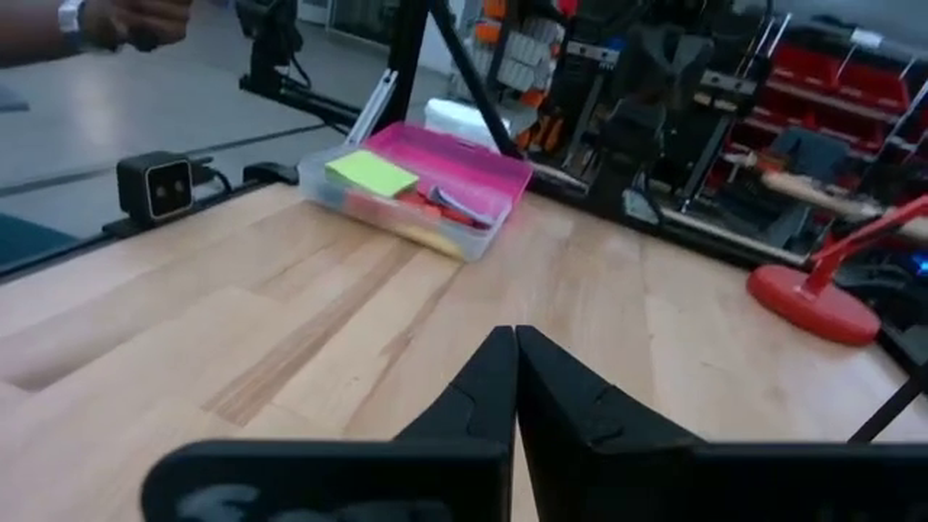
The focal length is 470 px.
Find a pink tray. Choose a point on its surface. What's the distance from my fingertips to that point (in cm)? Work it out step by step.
Where the fingertips would meet: at (510, 344), depth ≈ 10.9 cm
Pink tray: at (440, 157), depth ≈ 67.5 cm
Forward = object depth - fingertip depth = 67.5 - 10.9 = 56.6 cm
Right of the fingertips ≈ -4.7 cm
Down from the fingertips ≈ -17.3 cm
Distance = √(forward² + right² + down²) = √(56.6² + (-4.7)² + (-17.3)²) = 59.4 cm
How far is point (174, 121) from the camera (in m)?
2.76
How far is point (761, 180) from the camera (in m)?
2.22
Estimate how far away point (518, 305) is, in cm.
42.5
